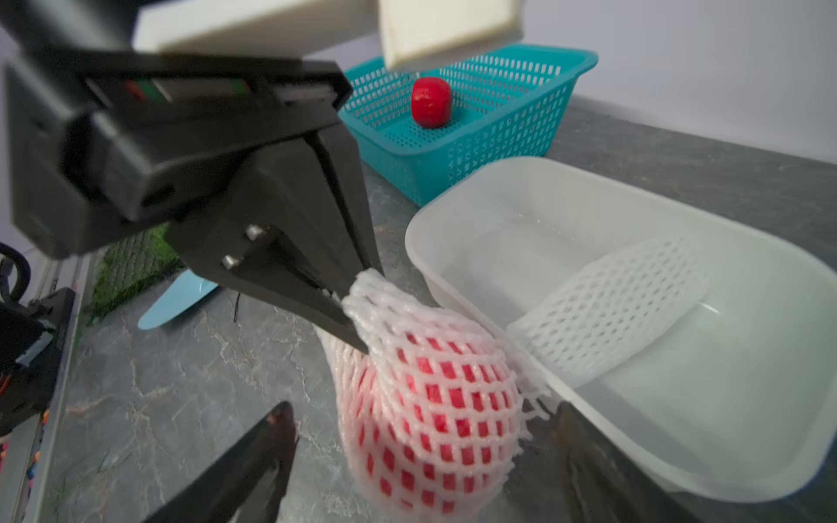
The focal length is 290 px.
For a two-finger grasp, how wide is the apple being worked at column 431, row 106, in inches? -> 2.5 in.
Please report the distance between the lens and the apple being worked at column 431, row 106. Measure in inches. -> 18.1 in.
